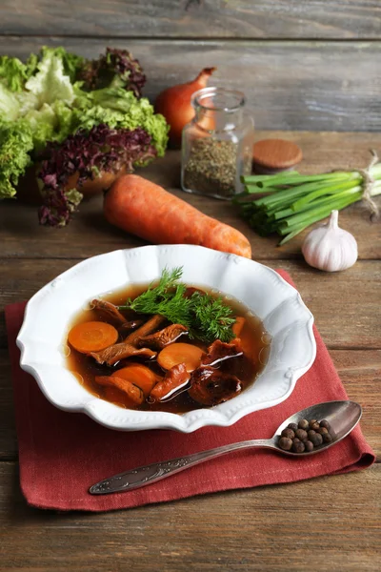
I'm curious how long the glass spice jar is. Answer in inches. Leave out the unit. 4.2
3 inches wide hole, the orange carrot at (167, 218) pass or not Yes
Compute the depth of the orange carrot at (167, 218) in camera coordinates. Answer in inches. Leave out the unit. 38.1
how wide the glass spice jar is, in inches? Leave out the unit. 2.7
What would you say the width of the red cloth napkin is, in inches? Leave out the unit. 9.5
